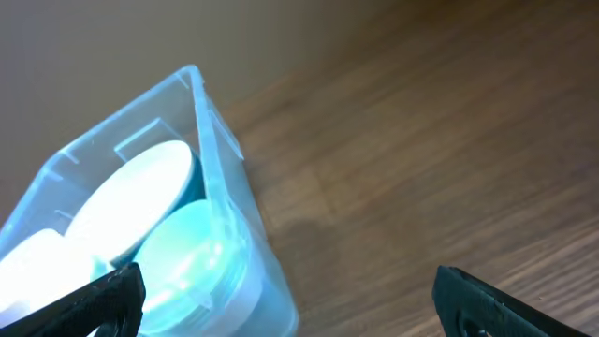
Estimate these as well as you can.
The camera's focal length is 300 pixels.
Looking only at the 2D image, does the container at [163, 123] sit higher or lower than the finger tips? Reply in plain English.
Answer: The container at [163, 123] is higher in the 2D image.
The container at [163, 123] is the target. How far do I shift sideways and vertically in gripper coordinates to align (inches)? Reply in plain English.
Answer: To center the container at [163, 123] on the tool axis, the gripper moves 7.8 inches to the left and 2.1 inches down.
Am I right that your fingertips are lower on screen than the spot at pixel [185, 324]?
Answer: No.
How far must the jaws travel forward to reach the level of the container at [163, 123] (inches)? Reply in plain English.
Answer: Only counting the approach direction, the container at [163, 123] is forward of the fingertip plane by 14.1 inches.
